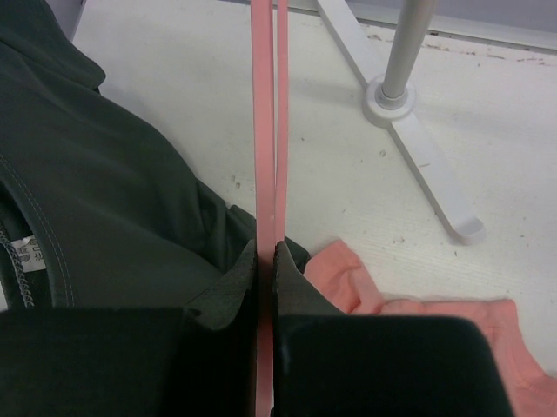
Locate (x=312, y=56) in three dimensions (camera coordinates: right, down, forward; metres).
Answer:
(0.037, -0.201, 0.437)

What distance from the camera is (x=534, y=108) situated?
15.21 inches

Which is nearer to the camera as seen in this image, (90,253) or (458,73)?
(90,253)

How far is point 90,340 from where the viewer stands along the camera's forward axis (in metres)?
0.034

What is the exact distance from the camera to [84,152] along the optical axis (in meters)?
0.281

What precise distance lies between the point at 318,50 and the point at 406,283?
0.309 m

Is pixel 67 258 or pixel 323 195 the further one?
pixel 323 195

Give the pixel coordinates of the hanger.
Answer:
(263, 130)

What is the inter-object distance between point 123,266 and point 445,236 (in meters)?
0.331

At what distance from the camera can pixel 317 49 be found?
0.437 meters

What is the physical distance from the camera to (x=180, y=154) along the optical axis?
1.467 ft

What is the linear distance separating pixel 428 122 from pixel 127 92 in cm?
40.4

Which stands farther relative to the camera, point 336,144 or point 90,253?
point 336,144

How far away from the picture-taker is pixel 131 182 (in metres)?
0.340

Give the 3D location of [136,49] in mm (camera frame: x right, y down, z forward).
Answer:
(-212, -232, 481)

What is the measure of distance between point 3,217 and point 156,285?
0.098 meters

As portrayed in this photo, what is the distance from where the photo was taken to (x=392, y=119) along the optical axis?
38.7 cm

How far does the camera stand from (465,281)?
1.228ft
